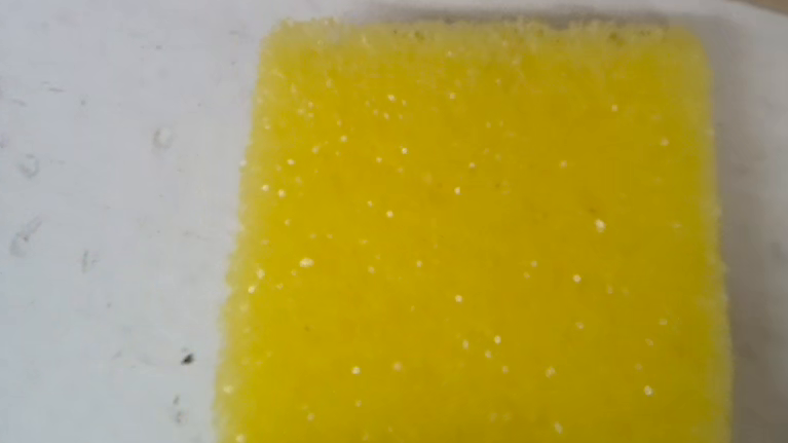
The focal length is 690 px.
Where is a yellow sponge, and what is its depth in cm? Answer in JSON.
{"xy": [476, 297], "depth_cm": 9.0}
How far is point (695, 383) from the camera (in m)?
0.086
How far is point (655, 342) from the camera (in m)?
0.088
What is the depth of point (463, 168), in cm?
9.6
